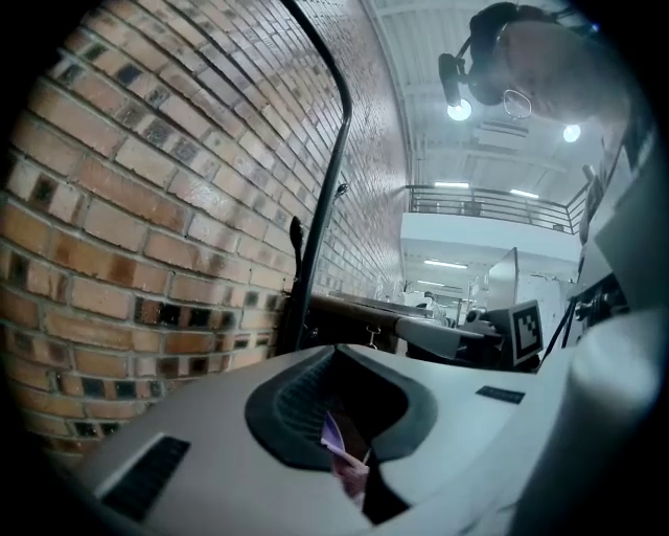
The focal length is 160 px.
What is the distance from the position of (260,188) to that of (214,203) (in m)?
0.131

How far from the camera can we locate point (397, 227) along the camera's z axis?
108.39 inches

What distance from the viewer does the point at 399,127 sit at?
240.9 centimetres

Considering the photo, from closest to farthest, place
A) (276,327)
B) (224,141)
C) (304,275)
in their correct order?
(304,275), (224,141), (276,327)

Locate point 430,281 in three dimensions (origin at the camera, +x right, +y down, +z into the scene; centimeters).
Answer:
(331.4, 46.0, 506.5)

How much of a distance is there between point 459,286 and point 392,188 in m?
4.901

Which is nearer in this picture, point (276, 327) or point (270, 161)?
point (270, 161)

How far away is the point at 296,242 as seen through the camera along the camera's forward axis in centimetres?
20.2

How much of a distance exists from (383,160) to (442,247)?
2827 mm

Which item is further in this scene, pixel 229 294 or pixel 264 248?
pixel 264 248

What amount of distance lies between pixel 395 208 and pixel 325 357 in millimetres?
2621

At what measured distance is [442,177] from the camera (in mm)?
4317

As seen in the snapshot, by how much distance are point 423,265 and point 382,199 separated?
152.87 inches

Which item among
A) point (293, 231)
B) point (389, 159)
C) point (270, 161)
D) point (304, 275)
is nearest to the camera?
point (293, 231)

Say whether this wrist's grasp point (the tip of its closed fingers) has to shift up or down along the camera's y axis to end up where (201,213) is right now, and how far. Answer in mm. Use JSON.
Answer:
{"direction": "up", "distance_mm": 166}

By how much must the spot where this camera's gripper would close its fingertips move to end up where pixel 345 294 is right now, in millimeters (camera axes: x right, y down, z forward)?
(38, 74, 637)

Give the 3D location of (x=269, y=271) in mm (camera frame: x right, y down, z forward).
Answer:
(-194, 11, 440)

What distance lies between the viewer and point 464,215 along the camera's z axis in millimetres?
3032

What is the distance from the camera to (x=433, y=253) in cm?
384.9

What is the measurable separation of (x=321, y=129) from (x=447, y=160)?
18.476ft

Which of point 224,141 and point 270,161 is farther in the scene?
point 270,161

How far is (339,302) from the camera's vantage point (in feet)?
1.248

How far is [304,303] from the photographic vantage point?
0.701 feet

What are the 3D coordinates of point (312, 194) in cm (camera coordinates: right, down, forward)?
(-8.9, -27.7, 55.6)

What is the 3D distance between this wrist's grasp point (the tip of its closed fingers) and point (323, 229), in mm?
172

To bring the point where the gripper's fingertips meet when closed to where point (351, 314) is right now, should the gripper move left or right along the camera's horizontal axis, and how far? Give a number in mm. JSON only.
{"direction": "right", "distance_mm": 28}

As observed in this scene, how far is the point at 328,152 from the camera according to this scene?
597 mm
